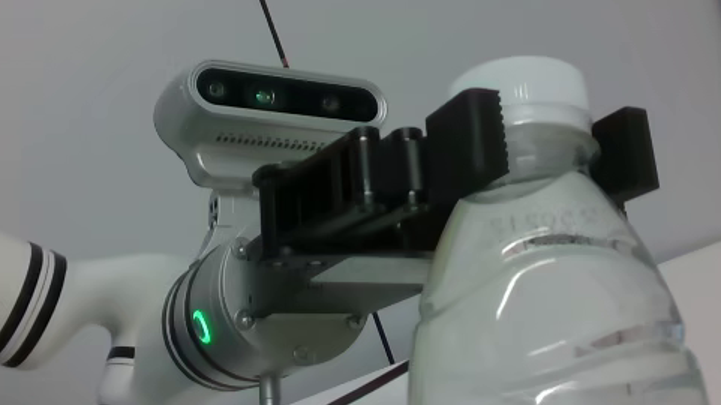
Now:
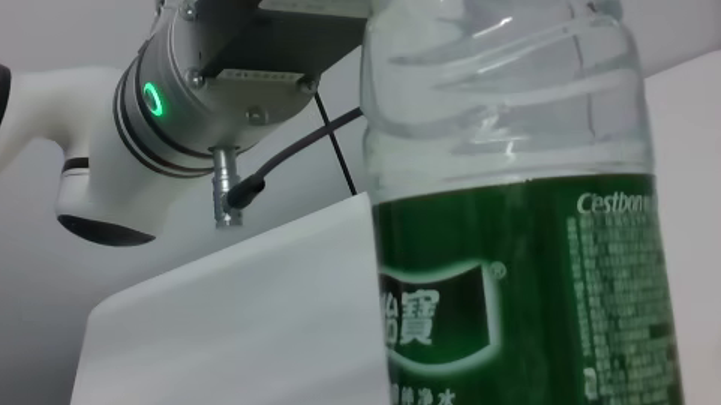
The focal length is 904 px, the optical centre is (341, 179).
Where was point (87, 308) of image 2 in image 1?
out of view
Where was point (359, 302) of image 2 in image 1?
out of view
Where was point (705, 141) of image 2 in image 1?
out of view
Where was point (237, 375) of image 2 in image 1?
out of view
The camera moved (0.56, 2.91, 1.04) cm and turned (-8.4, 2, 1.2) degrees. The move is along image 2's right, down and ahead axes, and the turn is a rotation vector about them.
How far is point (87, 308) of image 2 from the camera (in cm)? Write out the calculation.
In image 1: out of view, so can't triangulate
Depth by eye ≈ 77.2 cm
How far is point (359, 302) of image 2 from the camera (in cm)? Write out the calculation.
In image 1: out of view, so can't triangulate
Depth by eye ≈ 60.0 cm
